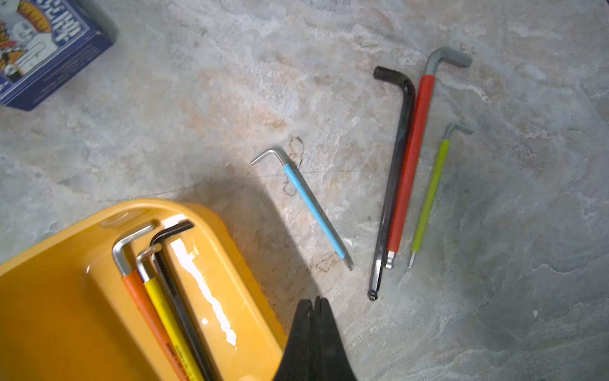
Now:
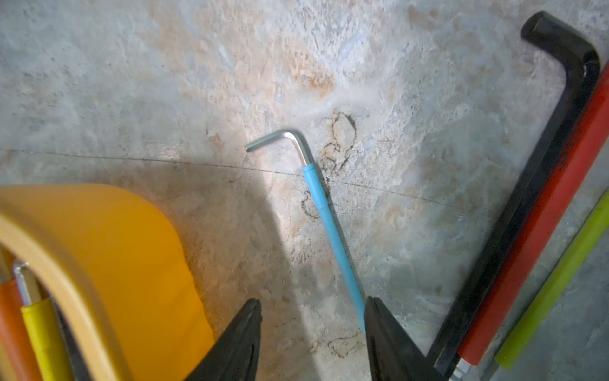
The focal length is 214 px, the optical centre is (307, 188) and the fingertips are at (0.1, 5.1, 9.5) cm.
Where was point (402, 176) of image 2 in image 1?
[333, 161]
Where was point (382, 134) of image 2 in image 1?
[317, 142]
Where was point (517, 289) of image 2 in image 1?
[407, 206]
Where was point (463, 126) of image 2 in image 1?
[358, 128]
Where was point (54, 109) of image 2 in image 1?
[139, 172]
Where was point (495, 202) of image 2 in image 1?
[386, 163]
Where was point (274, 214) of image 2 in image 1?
[270, 199]
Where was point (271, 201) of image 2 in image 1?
[267, 192]
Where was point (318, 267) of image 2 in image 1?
[300, 222]
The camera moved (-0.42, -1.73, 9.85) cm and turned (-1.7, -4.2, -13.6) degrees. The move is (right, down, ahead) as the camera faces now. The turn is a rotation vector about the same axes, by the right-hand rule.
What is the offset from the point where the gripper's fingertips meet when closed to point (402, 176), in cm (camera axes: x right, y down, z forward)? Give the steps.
Match in image 1: (333, 161)
Lens distortion: small
With the camera's turn undone = (333, 161) rotated by (1.7, 4.2, 13.6) degrees = (356, 163)
Disparity in x = 356 - 402 = -46 px
Pixels from centre = 356 - 307 = 49 px
Depth = (focal length · move right - pixels from centre · move ahead) / disparity = (214 · (-0.42) - 49 · 9.85) / (-46) = (-89.88 - 482.65) / (-46) = -572.53 / (-46) = 12.4 cm
Right of the camera = (x - centre x) · depth / focal length = (402 - 307) · 12.4 / 214 = 5.5 cm
Down from the camera = (y - centre y) · depth / focal length = (176 - 188) · 12.4 / 214 = -0.7 cm
Offset = (right, down, depth) - fingertips = (5.5, -0.7, 12.4) - (0.1, 5.1, 9.5) = (5.4, -5.8, 2.9) cm
Would the fingertips close on that exact spot? no
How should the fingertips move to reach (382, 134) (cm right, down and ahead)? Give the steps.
Match in image 1: (317, 142)
Lens distortion: small
With the camera's turn undone = (317, 142) rotated by (1.7, 4.2, 13.6) degrees = (344, 141)
Disparity in x = 344 - 382 = -38 px
Pixels from centre = 344 - 307 = 37 px
Depth = (focal length · move right - pixels from centre · move ahead) / disparity = (214 · (-0.42) - 37 · 9.85) / (-38) = (-89.88 - 364.45) / (-38) = -454.33 / (-38) = 12.0 cm
Right of the camera ≈ 4.1 cm
Down from the camera ≈ -2.8 cm
Offset = (right, down, depth) - fingertips = (4.1, -2.8, 12.0) - (0.1, 5.1, 9.5) = (4.0, -7.9, 2.5) cm
Would the fingertips close on that exact spot? no
